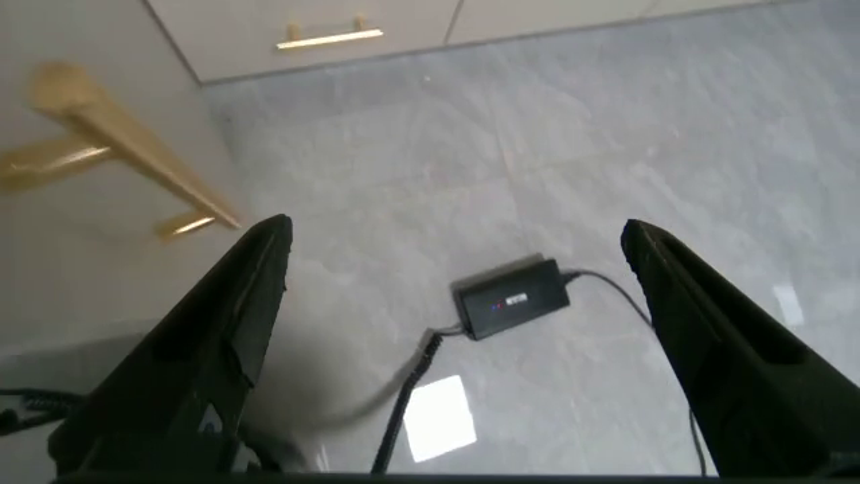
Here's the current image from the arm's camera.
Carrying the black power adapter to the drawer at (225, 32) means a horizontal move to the left in the frame.
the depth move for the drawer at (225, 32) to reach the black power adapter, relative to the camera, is farther
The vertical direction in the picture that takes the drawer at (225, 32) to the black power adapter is down.
